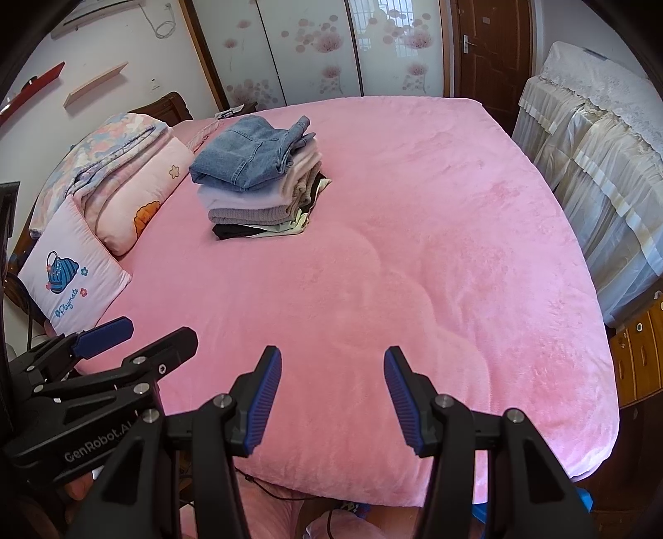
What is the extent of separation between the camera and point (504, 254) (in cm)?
46.6

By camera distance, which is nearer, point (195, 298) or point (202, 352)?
point (202, 352)

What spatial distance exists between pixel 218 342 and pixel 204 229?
1.341 ft

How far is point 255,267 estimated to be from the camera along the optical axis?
0.570 metres

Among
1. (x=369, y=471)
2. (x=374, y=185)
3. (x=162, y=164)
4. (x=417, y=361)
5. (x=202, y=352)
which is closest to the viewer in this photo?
(x=369, y=471)

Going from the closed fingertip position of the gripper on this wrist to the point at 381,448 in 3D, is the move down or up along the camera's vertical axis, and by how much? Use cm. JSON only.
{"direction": "down", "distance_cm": 20.9}

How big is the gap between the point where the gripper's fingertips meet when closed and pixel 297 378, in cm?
31.2

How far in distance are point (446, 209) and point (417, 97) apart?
1.122 meters

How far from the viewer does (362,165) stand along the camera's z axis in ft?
2.456

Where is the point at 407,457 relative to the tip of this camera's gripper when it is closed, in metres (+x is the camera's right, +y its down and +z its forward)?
(0.113, 0.221, 0.181)

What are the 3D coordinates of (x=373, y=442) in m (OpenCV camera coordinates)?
(0.062, 0.237, 0.333)

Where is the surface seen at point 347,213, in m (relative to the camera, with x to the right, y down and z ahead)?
(0.038, -0.182, 0.622)

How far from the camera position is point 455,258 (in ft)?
1.595

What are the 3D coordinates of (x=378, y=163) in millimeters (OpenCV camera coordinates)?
(148, -392, 741)

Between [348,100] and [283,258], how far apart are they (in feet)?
4.157

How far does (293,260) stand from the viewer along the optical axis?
56.2 centimetres

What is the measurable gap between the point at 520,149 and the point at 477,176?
0.381m

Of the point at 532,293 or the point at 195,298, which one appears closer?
the point at 532,293

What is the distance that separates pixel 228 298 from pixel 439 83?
87.95 inches

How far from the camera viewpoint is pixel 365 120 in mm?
990

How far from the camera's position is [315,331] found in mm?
455

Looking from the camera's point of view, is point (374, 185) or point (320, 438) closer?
point (320, 438)

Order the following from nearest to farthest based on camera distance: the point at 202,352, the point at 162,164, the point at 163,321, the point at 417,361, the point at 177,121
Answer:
the point at 417,361 → the point at 202,352 → the point at 163,321 → the point at 162,164 → the point at 177,121

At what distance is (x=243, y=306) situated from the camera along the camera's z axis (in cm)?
51.5

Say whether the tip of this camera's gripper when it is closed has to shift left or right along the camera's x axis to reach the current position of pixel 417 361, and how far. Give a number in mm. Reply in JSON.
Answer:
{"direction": "right", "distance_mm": 138}

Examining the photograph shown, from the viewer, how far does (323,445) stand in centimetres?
34.4

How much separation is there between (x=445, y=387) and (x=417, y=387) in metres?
0.323
